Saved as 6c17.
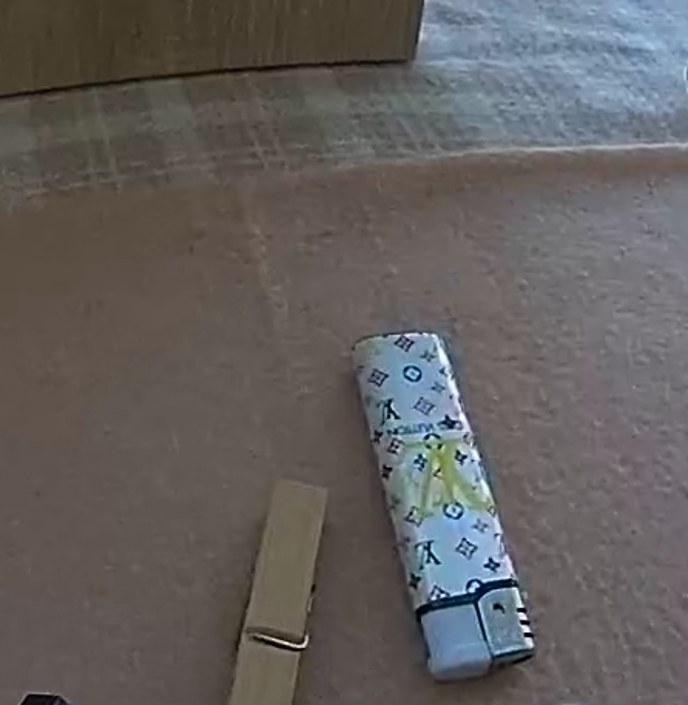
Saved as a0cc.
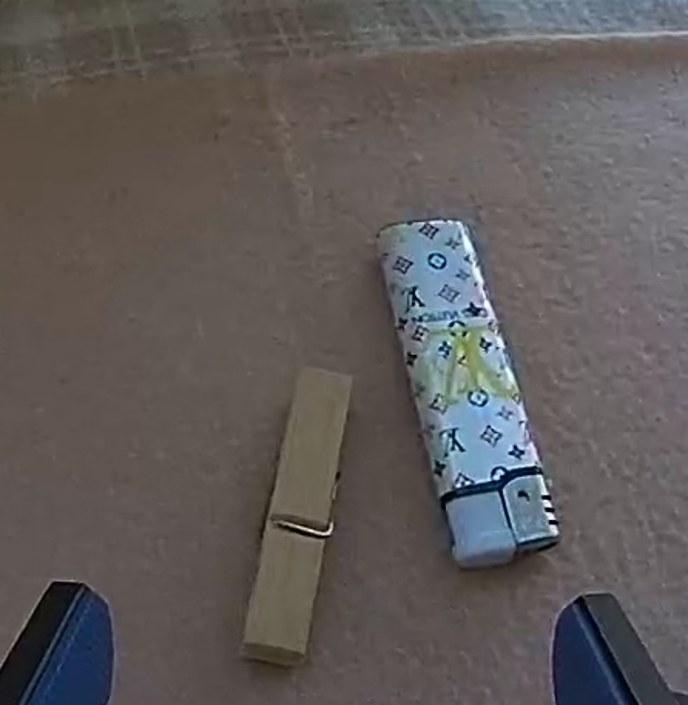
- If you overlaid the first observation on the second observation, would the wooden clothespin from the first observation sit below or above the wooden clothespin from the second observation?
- Below.
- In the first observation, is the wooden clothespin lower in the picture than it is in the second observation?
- Yes.
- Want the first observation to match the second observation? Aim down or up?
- Down.
